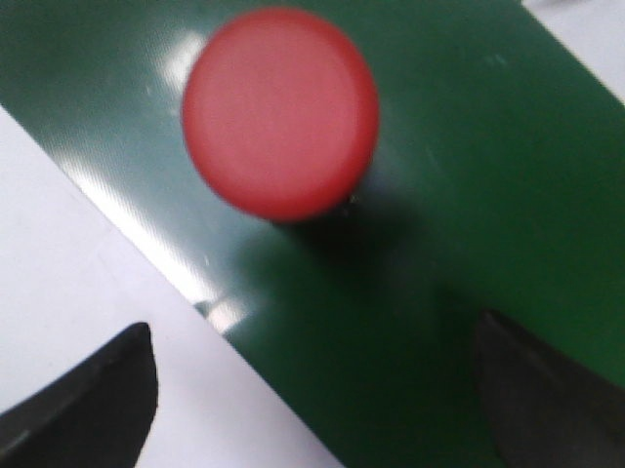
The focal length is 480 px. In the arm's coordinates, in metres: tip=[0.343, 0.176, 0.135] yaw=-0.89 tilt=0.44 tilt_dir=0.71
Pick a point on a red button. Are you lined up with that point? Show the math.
Red button: at (280, 101)
Spot straight below the gripper: (319, 327)
Error right in the image ~ -0.004 m
Error up in the image ~ 0.047 m
Image right, in the arm's axes = (cos(yaw), sin(yaw)) = (cos(-0.89), sin(-0.89)) = (0.629, -0.777)
Image up, in the arm's axes = (-sin(yaw), cos(yaw)) = (0.777, 0.629)
Move = error right * image right + error up * image up = -0.004 * (0.629, -0.777) + 0.047 * (0.777, 0.629) = (0.034, 0.033) m
New position = tip + move = (0.343, 0.176) + (0.034, 0.033) = (0.377, 0.209) m
Length of the move = sqrt(0.034**2 + 0.033**2) = 0.047 m
Lined up (within 0.02 m)? 0.047 >= 0.02, so no
